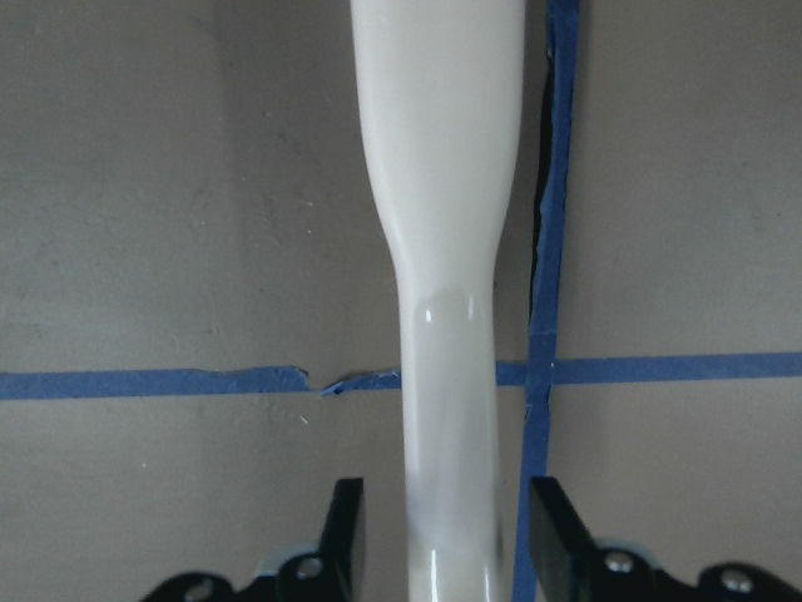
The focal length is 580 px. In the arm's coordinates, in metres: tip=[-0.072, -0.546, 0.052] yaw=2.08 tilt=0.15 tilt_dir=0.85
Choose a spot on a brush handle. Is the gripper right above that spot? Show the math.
Brush handle: at (439, 62)
Where the gripper would land: (447, 515)
Offset right in the image ≈ -0.004 m
Offset up in the image ≈ 0.114 m
Image right, in the arm's axes = (cos(yaw), sin(yaw)) = (cos(2.08), sin(2.08)) = (-0.487, 0.873)
Image up, in the arm's axes = (-sin(yaw), cos(yaw)) = (-0.873, -0.487)
Move = offset right * image right + offset up * image up = -0.004 * (-0.487, 0.873) + 0.114 * (-0.873, -0.487) = (-0.098, -0.059) m
New position = tip + move = (-0.072, -0.546) + (-0.098, -0.059) = (-0.170, -0.605) m
Length of the move = sqrt((-0.098)^2 + (-0.059)^2) = 0.114 m
Lined up (within 0.02 m)? 0.114 >= 0.02, so no
